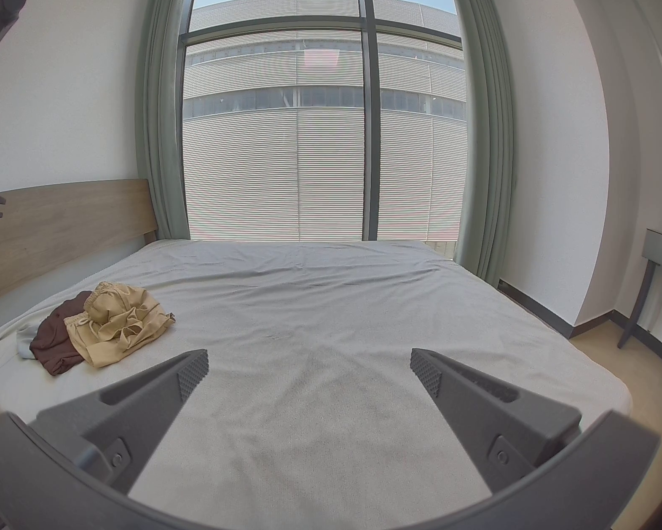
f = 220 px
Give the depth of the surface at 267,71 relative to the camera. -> 1163 millimeters.
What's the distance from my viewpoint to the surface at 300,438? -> 310 millimeters.
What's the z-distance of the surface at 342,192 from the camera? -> 1532 millimeters.
